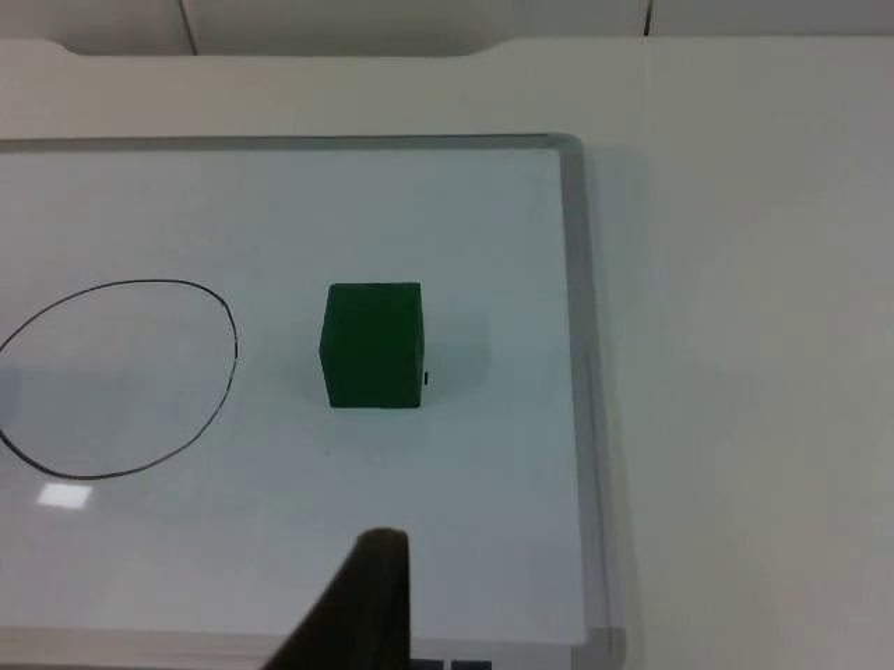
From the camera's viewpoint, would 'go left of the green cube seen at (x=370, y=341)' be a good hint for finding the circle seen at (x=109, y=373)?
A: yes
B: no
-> A
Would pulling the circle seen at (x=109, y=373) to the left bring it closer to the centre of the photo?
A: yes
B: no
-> B
